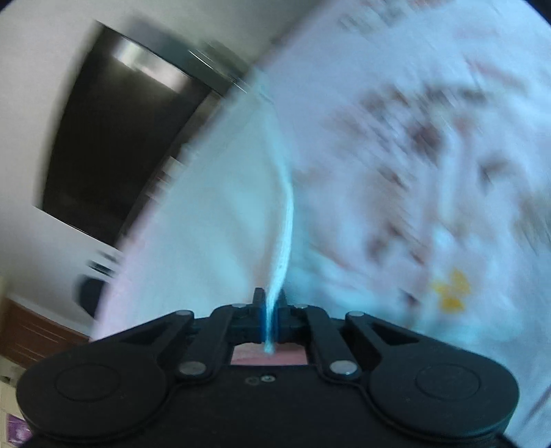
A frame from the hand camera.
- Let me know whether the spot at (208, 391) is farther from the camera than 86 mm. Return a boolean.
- False
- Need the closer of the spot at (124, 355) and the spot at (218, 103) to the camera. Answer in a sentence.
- Comparing how far the spot at (124, 355) and the spot at (218, 103) are from the camera, the nearer is the spot at (124, 355).
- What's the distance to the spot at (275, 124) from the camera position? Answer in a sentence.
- In camera coordinates, the spot at (275, 124) has a depth of 317 mm.
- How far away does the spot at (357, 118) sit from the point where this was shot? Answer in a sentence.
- The photo places the spot at (357, 118) at a depth of 195 mm.
